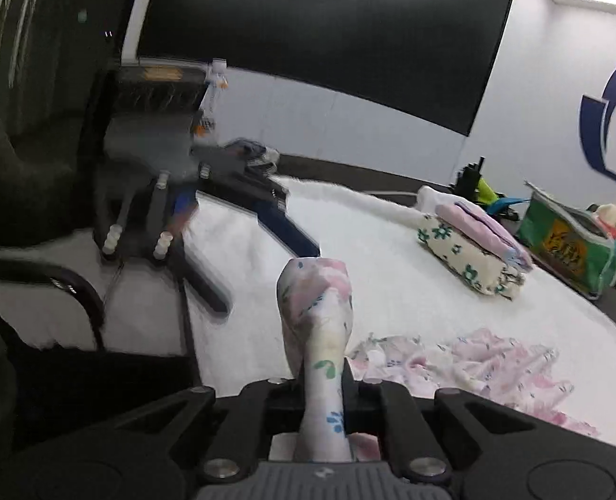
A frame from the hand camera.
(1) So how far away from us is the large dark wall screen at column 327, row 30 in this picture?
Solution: About 182.4 cm.
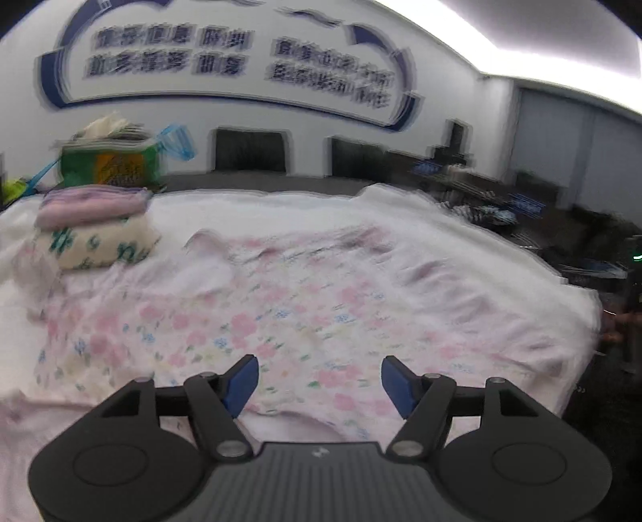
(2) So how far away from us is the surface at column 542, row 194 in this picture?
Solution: About 191.9 cm.
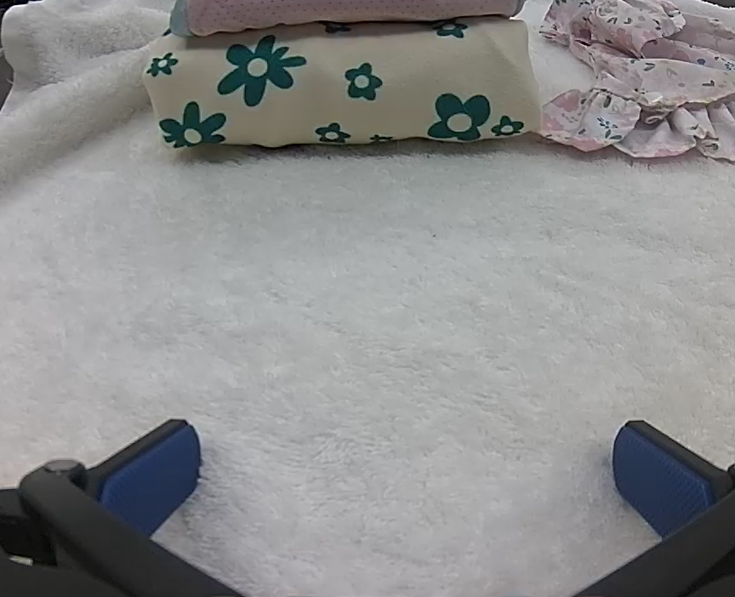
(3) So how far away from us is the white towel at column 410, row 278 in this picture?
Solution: About 19.8 cm.
